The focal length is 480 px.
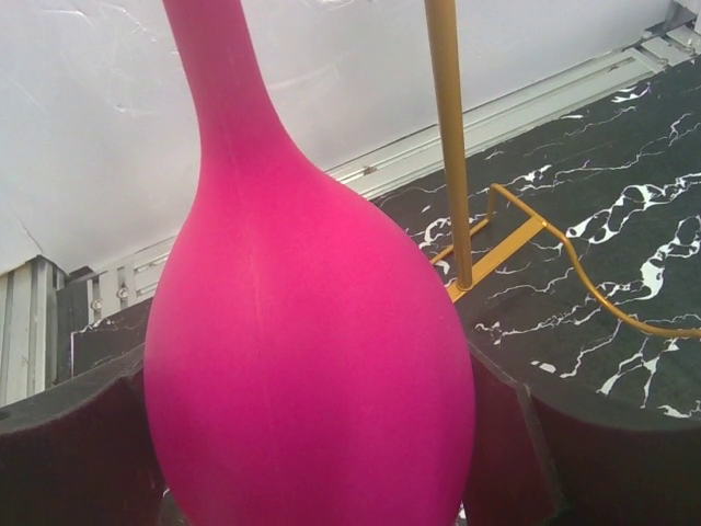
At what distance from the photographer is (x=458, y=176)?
235 mm

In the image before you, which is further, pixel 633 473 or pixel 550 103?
pixel 550 103

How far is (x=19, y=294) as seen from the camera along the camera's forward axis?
1.589 ft

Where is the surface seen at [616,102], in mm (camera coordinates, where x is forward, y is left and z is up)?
(459, -249, 151)

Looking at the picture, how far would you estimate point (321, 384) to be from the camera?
3.05 inches

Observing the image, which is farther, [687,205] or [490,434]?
[687,205]

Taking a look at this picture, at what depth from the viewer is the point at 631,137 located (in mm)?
433

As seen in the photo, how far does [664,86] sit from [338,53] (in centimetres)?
30.5

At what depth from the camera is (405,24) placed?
0.45 m

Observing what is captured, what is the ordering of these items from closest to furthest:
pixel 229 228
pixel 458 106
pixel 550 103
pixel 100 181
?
pixel 229 228
pixel 458 106
pixel 100 181
pixel 550 103

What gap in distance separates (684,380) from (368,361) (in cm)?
32.7

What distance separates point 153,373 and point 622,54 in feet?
2.00

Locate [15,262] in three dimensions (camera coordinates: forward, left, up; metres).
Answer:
(0.487, 0.360, 0.001)

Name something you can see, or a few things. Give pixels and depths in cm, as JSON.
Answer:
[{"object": "pink bowl", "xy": [309, 328], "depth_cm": 7.7}]

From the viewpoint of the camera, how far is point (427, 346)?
0.09 metres

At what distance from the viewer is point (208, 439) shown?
0.08 meters

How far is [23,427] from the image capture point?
0.193 feet
